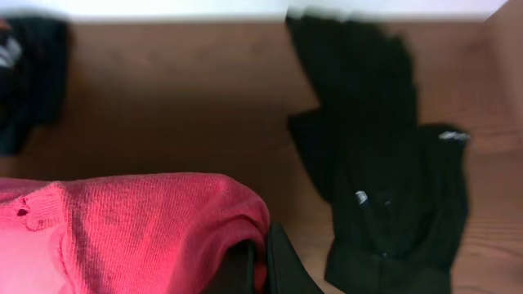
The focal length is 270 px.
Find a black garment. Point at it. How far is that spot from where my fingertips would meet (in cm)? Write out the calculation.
Where the fingertips would meet: pixel (258, 243), depth ≈ 9.5 cm
Black garment: pixel (382, 162), depth ≈ 50.1 cm
Ahead = object depth - fingertip depth = 50.1 - 9.5 = 40.6 cm
Right of the fingertips ≈ 23.3 cm
Down from the fingertips ≈ -0.2 cm
Total distance = √(ahead² + right² + down²) = √(40.6² + 23.3² + (-0.2)²) = 46.8 cm
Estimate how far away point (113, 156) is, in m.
0.541
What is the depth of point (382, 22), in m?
0.608
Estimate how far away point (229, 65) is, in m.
0.596
